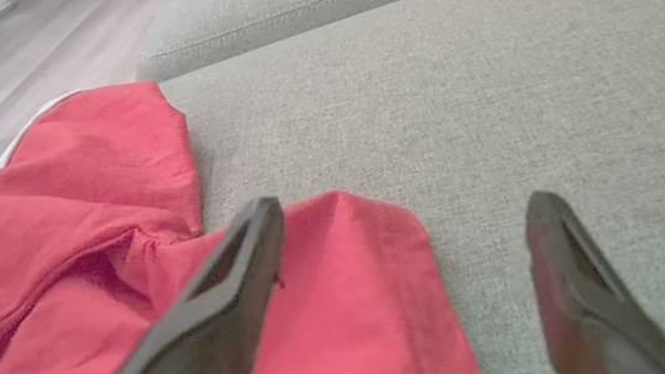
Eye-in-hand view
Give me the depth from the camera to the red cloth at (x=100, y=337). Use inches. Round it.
around 8 in
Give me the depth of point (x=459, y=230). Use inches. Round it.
around 8 in
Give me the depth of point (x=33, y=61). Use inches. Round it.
around 88 in
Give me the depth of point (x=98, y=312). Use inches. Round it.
around 8 in
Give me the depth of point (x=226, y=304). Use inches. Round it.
around 3 in
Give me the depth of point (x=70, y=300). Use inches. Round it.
around 8 in
